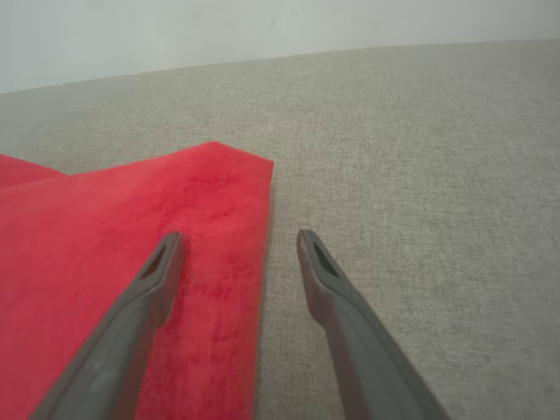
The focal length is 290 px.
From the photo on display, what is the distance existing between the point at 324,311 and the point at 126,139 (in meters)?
0.200

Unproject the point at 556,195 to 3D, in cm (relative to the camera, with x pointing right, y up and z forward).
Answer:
(13.5, 0.7, 15.0)

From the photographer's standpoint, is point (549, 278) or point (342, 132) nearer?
point (549, 278)

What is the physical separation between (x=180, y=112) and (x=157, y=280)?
0.639 ft

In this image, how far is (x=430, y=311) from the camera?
0.379 ft

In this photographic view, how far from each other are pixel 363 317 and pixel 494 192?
0.123 metres

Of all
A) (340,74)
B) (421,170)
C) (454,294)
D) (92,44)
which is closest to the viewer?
(454,294)

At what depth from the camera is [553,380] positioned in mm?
97

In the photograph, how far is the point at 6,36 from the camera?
0.507m

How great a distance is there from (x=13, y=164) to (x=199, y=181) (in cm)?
13.2

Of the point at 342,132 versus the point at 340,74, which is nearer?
the point at 342,132

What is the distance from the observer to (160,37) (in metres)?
0.497

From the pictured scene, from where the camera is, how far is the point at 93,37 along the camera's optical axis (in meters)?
0.504

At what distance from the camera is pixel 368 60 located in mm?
293

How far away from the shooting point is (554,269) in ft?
0.405

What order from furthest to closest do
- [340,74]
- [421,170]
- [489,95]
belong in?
[340,74] > [489,95] > [421,170]

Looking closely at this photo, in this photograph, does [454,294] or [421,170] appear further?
[421,170]

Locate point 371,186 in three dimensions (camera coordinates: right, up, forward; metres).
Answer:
(0.049, 0.012, 0.163)

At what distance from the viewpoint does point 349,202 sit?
0.157 metres

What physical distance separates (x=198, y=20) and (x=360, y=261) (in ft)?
1.676

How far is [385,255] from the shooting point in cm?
13.4

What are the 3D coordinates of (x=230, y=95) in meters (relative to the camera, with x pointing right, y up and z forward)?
(-0.044, 0.100, 0.257)

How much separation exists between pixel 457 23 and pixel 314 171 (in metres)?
0.438
